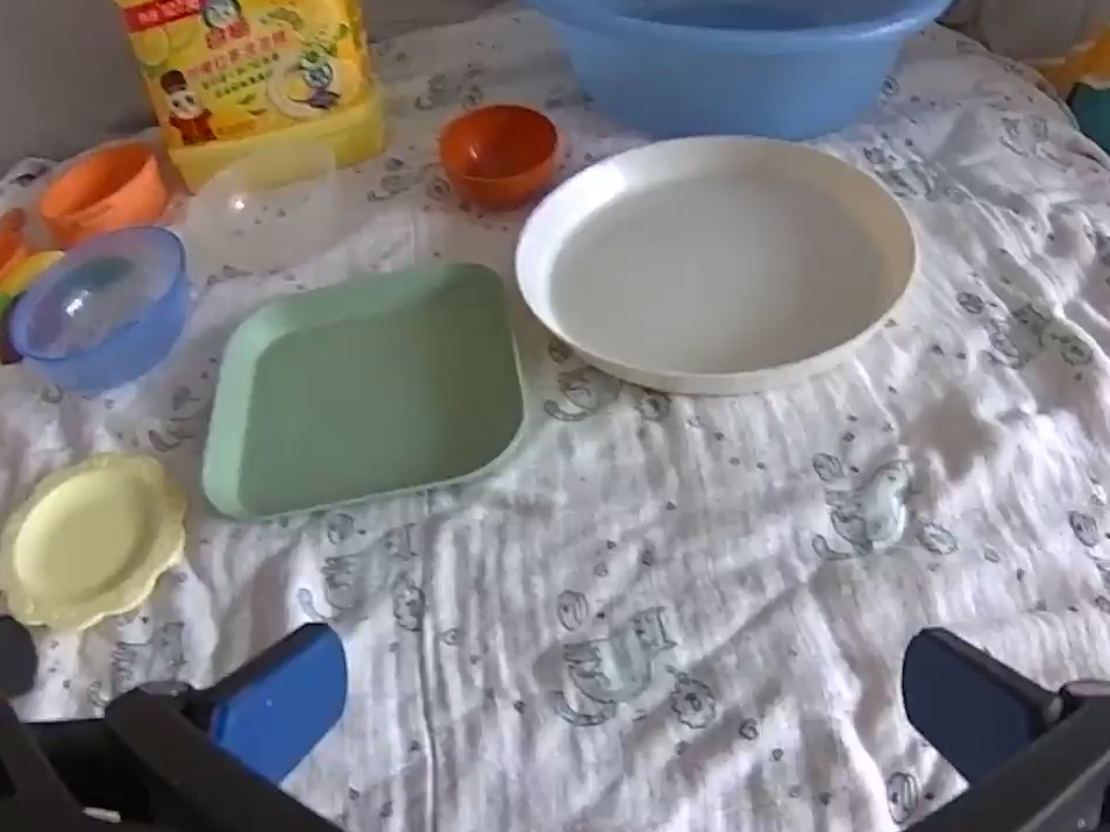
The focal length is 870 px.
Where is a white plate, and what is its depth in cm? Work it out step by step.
Position in the image: (714, 263)
Opposite edges: (516, 265), (913, 265)
Size in the image = 913 - 516 = 397 px
Real size ≈ 18.8 cm
Depth = focal length · real size / size in the image = 870 · 18.8 / 397 = 41.2 cm
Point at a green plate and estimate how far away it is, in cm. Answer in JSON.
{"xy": [358, 389], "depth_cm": 38.2}
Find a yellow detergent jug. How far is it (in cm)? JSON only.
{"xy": [236, 0], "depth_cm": 42.8}
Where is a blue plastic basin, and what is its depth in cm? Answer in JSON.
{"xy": [702, 0], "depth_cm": 59.6}
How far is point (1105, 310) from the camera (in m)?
0.372
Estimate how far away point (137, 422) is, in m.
0.376
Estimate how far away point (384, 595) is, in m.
0.307
